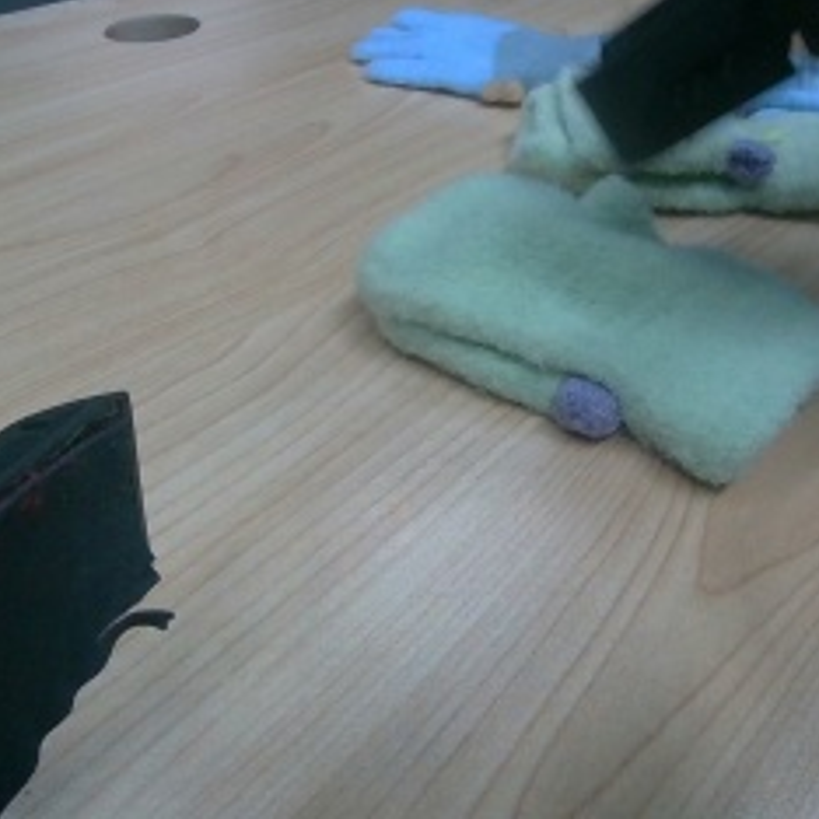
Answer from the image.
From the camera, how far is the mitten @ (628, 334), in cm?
17.5 centimetres.
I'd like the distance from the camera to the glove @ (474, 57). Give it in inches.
13.4 inches.
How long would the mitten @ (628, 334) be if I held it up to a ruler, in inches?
4.2 inches.
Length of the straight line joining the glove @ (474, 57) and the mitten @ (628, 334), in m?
0.217 metres.
